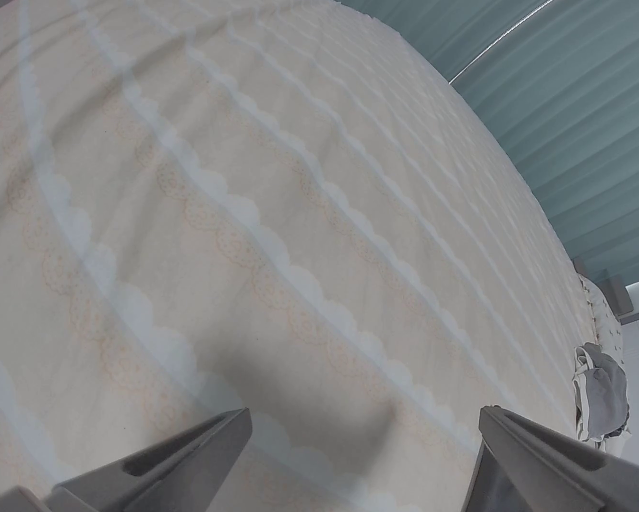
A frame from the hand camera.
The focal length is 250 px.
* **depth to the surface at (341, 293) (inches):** 6.1
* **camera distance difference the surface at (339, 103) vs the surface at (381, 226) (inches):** 2.4
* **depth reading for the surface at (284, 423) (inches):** 4.1
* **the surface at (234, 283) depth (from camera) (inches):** 5.0
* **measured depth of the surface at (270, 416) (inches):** 4.1
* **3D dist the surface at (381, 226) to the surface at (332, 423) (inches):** 6.0
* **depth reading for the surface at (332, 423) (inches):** 4.5
